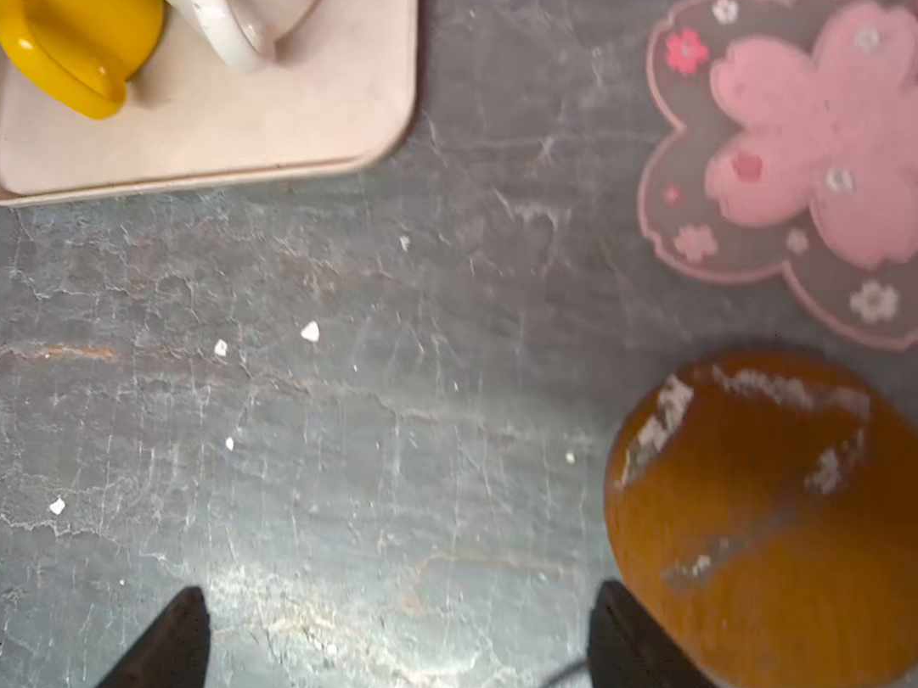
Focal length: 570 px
* **fingertip plane to the scuffed disc at pixel x=783, y=522:** 8.1 centimeters
* **shift to point the fingers at the flower at pixel x=858, y=136:** 18.4 centimeters to the right and 4.0 centimeters up
* **L/R of the scuffed disc at pixel x=783, y=522 w.r.t. gripper:** right
* **the flower at pixel x=858, y=136 ahead of fingertips along the approach axis:** 16.0 centimeters
